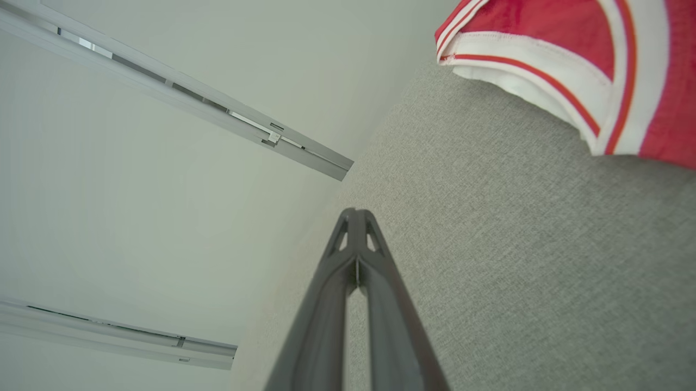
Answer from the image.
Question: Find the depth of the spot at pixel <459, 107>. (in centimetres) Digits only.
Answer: 24.5

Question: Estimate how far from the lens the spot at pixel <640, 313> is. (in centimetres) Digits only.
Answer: 10.0

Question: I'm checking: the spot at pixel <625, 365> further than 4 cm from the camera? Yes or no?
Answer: Yes.

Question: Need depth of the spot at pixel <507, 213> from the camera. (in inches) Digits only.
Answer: 6.5

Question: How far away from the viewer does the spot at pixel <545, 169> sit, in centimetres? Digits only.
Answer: 15.5

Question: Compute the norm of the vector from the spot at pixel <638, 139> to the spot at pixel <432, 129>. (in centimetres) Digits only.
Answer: 18.0

